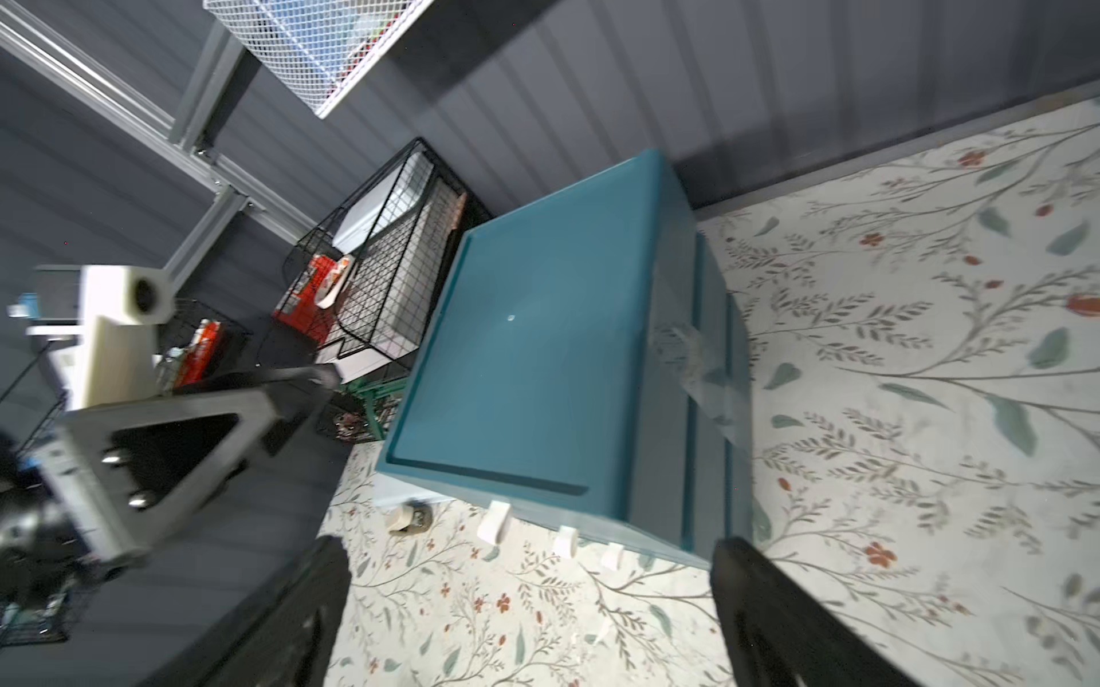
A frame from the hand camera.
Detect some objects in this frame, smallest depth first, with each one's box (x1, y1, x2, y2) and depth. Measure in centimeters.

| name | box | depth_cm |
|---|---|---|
| teal plastic box | [378, 151, 752, 566] | 20.0 |
| tape roll | [477, 500, 512, 545] | 22.3 |
| white wire basket | [203, 0, 434, 119] | 32.3 |
| tape roll | [386, 504, 414, 533] | 51.0 |
| black wire basket | [257, 139, 491, 372] | 52.8 |
| green plastic object | [343, 377, 408, 441] | 62.1 |
| red package | [273, 254, 336, 344] | 72.6 |

